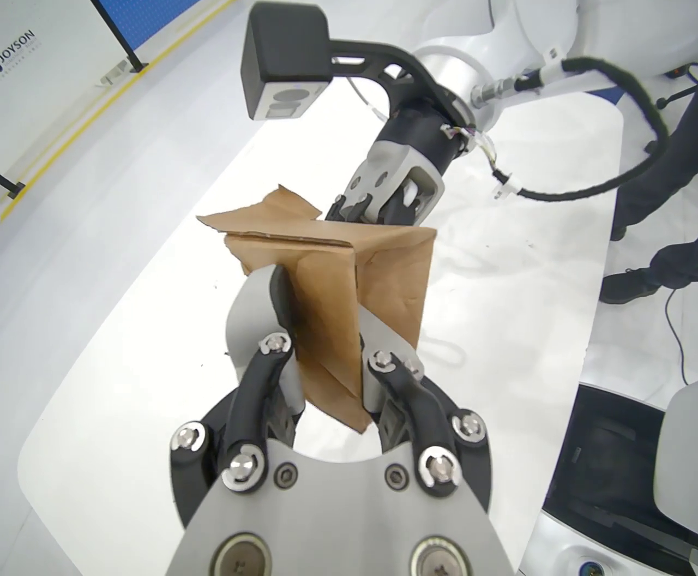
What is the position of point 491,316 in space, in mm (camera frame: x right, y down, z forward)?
(183, 28, 311)

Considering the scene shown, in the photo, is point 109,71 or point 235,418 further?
point 109,71

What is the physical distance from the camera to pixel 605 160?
36.7 cm

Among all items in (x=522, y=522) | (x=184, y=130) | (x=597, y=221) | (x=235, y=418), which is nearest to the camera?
(x=235, y=418)

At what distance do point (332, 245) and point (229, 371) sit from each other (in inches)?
11.56

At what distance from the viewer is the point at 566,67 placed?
0.363 feet

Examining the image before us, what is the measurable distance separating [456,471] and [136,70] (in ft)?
10.541

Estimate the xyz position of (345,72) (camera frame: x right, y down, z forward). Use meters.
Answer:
(0.004, -0.126, 0.144)

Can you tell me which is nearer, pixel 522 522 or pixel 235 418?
pixel 235 418

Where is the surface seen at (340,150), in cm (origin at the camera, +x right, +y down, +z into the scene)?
(0.2, -24.5, 44.6)

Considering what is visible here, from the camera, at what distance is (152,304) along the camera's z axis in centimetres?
37.7

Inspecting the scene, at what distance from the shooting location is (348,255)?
0.288ft

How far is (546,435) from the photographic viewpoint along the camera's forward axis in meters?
0.258

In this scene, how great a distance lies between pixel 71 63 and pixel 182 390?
111.44 inches

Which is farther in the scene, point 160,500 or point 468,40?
point 160,500

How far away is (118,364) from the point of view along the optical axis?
1.141ft

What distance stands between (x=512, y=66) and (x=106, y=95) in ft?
10.046

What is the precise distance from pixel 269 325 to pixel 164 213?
1606mm

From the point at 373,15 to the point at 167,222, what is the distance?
2.150 metres

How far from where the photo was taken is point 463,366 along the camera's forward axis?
29.5cm

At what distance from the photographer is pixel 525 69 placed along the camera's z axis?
15.6cm

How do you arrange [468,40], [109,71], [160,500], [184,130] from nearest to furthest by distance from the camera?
[468,40], [160,500], [184,130], [109,71]

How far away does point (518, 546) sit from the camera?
225 mm
